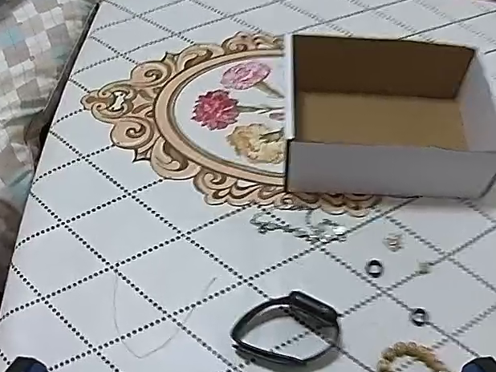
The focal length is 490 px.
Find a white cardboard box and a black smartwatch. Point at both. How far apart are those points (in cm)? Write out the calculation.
White cardboard box: pixel (396, 119), depth ≈ 44.1 cm
Black smartwatch: pixel (302, 307), depth ≈ 33.1 cm
Gap in the image plane ≈ 18.3 cm
Depth gap = 44.1 − 33.1 = 11.0 cm
Straight-line distance = √(gap in the image plane² + depth gap²) = √(18.3² + 11.0²) = 21.4 cm
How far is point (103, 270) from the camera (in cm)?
37.7
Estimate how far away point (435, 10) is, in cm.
52.6
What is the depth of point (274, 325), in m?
0.355
